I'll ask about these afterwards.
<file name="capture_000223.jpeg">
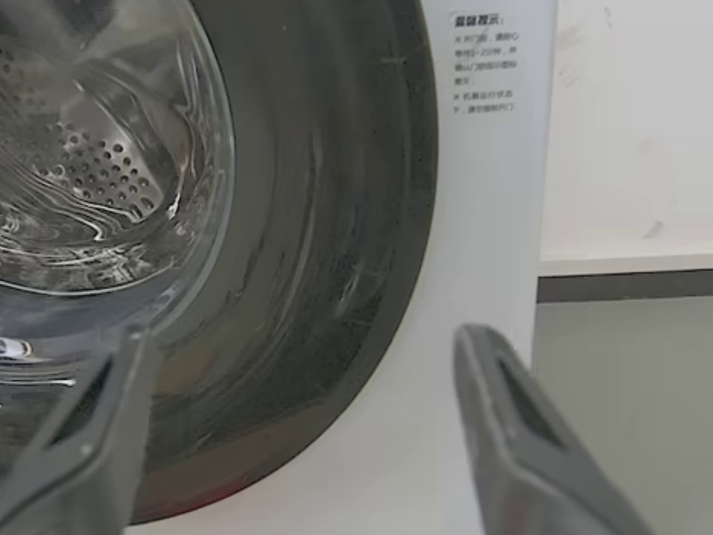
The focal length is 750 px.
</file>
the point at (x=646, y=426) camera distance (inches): 33.8
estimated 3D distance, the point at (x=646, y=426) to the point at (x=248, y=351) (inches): 23.8
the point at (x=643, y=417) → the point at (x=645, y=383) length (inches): 2.5
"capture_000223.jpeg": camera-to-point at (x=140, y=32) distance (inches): 15.7
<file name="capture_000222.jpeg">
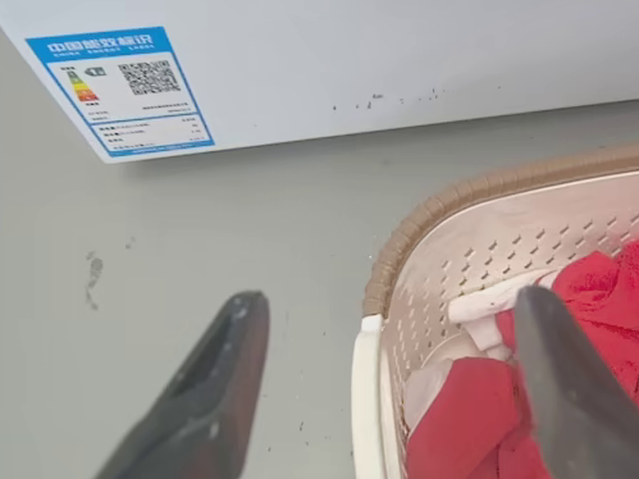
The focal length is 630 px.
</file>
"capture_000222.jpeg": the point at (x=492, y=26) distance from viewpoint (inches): 13.6
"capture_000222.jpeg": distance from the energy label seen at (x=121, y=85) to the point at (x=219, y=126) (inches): 2.6
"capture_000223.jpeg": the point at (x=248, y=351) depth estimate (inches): 16.0
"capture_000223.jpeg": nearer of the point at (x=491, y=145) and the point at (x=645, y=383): point at (x=491, y=145)
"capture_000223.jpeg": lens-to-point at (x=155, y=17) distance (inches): 15.4
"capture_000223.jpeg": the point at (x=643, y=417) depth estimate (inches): 34.3
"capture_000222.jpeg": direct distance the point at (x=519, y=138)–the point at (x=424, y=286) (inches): 7.8
